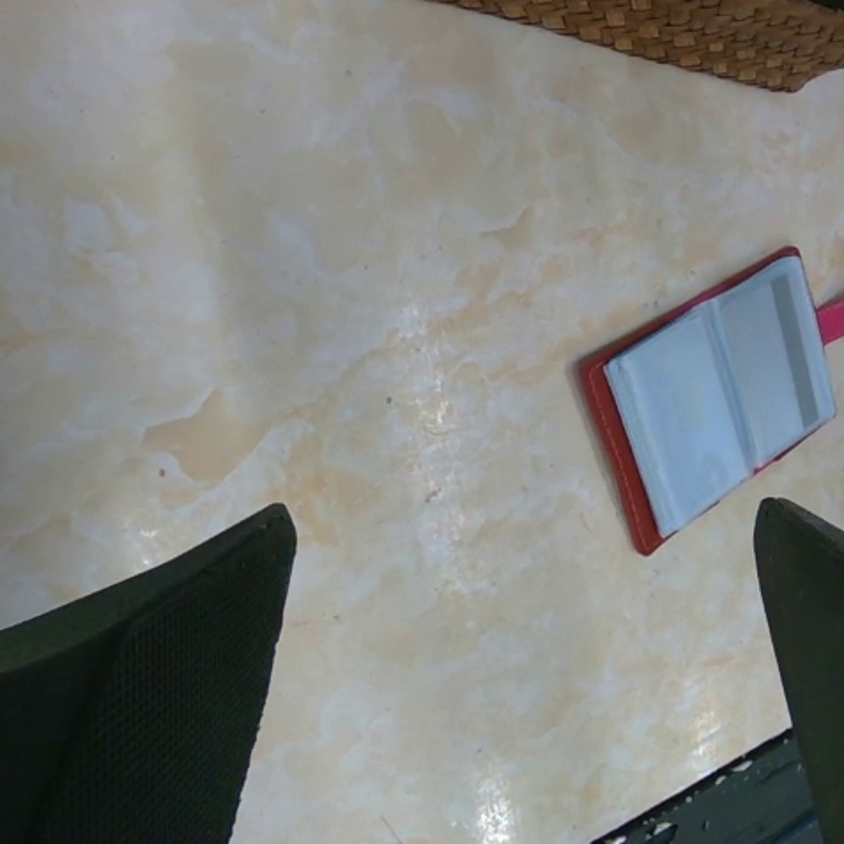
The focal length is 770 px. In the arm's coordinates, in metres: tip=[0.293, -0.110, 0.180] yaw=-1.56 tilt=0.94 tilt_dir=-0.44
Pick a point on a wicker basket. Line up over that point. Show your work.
Wicker basket: at (763, 39)
Spot straight below the gripper: (308, 449)
Gap right in the image ≈ 0.192 m
Gap up in the image ≈ 0.178 m
Image right, in the arm's axes = (cos(yaw), sin(yaw)) = (cos(-1.56), sin(-1.56)) = (0.011, -1.000)
Image up, in the arm's axes = (-sin(yaw), cos(yaw)) = (1.000, 0.011)
Move = gap right · image right + gap up · image up = 0.192 · (0.011, -1.000) + 0.178 · (1.000, 0.011) = (0.180, -0.190) m
Target = tip + move = (0.293, -0.110) + (0.180, -0.190) = (0.473, -0.300) m
Distance to move = √(0.180² + (-0.190)²) = 0.262 m
Lined up to begin with (within 0.02 m)? 0.262 ≥ 0.02, so no
